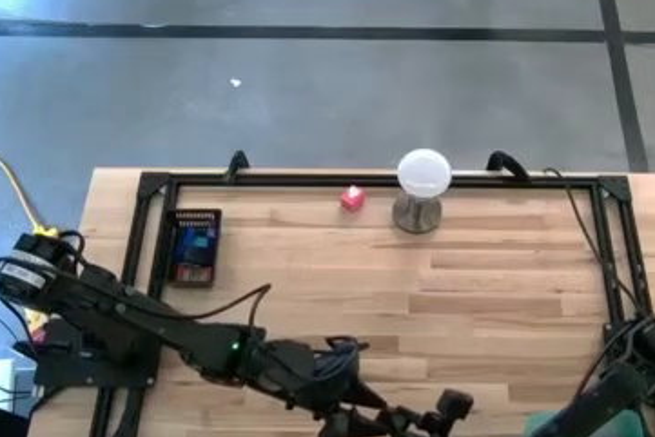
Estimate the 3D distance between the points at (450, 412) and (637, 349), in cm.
25.1
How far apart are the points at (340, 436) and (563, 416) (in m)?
0.27
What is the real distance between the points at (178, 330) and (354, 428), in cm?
27.1
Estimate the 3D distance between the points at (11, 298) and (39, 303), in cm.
3.4
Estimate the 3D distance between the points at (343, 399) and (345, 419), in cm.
11.6
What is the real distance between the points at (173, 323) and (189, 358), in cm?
5.1
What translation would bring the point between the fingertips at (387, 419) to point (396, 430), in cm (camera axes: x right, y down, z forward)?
1.4, 2.2, 2.1
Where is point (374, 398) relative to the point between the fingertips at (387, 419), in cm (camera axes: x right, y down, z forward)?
-1.8, -2.8, 1.5
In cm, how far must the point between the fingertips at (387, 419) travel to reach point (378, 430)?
3.7
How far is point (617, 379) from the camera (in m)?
0.64
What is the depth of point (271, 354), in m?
0.71
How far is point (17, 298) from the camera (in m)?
0.66
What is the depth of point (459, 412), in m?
0.80
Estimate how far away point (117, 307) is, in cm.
68.2
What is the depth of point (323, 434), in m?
0.74
